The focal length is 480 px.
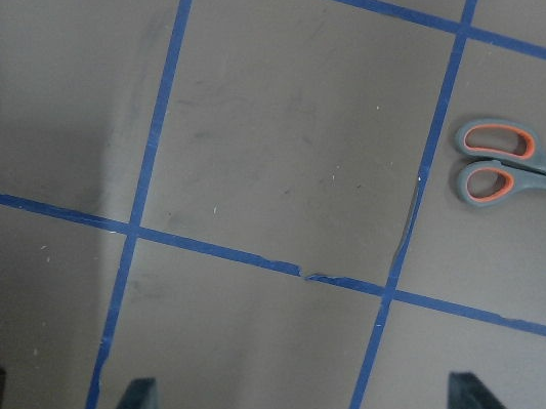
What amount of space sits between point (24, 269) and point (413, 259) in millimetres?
350

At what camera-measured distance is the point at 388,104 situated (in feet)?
1.383

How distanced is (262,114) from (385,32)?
127 millimetres

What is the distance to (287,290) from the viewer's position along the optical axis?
0.433 metres

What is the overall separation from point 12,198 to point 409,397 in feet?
1.324

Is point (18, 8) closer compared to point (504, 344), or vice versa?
point (18, 8)

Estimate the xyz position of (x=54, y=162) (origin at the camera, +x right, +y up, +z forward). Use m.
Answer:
(-0.190, 0.037, 0.412)

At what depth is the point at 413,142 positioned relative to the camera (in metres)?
0.426

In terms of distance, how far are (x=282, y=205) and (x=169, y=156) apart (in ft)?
0.355

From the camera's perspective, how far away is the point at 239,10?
0.408 meters

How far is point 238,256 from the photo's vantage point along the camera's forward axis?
1.403 feet

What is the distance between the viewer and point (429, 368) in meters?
0.446

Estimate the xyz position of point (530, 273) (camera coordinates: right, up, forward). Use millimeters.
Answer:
(237, -63, 442)

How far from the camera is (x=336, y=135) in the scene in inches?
16.62

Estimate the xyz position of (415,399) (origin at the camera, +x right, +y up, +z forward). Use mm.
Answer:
(134, -183, 448)

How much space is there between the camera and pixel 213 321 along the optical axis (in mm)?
432

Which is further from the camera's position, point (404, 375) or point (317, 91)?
point (404, 375)

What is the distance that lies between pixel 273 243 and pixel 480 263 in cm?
19.2

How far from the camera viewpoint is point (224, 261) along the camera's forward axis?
1.402ft

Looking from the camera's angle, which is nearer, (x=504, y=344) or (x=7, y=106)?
(x=7, y=106)

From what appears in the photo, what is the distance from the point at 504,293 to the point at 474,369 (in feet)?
0.252
